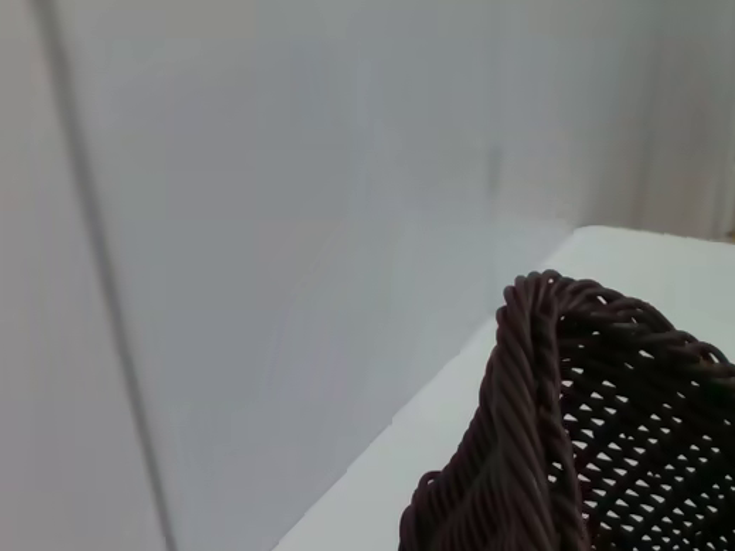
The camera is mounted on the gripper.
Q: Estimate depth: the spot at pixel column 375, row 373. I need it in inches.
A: Roughly 25.4 inches.
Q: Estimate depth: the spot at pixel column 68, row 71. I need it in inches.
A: Roughly 14.2 inches.
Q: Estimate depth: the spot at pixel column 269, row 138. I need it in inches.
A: Roughly 19.1 inches.
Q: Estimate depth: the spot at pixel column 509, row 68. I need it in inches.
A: Roughly 28.5 inches.
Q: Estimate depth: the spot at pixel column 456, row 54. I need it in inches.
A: Roughly 25.4 inches.
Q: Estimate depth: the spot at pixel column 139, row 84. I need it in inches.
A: Roughly 15.6 inches.
